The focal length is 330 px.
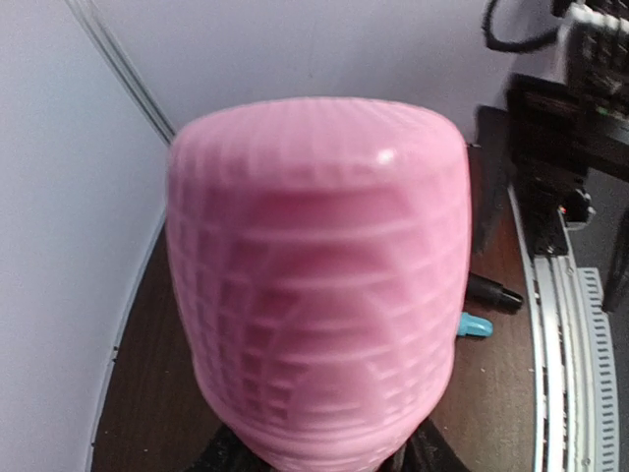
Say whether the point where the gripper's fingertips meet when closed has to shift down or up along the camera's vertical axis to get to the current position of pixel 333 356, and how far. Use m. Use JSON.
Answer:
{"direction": "up", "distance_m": 0.036}

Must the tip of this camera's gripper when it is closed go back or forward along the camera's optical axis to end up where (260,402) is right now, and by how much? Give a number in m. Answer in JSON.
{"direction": "back", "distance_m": 0.037}

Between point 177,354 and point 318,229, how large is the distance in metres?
0.553

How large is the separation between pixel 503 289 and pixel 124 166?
0.736 m

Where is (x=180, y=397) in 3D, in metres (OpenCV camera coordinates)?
(-0.229, 0.244, 0.460)

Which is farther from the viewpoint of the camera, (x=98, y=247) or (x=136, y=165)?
(x=136, y=165)

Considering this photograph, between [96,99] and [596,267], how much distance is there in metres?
0.947

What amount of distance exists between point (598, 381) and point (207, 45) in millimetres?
844

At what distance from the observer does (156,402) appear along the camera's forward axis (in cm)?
46.5

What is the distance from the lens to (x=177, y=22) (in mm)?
484

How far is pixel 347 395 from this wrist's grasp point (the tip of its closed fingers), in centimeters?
4.9

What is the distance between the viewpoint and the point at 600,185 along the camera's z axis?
452 millimetres

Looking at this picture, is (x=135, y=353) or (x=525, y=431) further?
(x=135, y=353)

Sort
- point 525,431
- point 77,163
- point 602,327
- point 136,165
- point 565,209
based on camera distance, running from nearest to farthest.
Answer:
point 525,431 < point 602,327 < point 565,209 < point 77,163 < point 136,165

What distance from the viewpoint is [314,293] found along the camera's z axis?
4.7cm

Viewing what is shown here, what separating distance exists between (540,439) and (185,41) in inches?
34.06

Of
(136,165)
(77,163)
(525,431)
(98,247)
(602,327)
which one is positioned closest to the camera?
(525,431)

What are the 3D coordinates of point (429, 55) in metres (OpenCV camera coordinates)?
(0.186, -0.330, 0.490)

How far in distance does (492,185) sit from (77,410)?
0.706m

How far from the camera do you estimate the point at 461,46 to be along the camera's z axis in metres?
0.461

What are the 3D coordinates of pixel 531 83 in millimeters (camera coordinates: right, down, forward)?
(112, -88, 140)

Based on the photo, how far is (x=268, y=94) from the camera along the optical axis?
0.622 meters

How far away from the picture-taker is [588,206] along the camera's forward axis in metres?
0.437

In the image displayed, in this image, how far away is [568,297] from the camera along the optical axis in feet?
1.258

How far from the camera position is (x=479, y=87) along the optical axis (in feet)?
1.705

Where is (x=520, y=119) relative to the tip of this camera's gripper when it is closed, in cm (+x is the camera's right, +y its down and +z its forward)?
(11.2, -12.5, 6.4)

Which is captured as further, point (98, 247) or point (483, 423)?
point (98, 247)
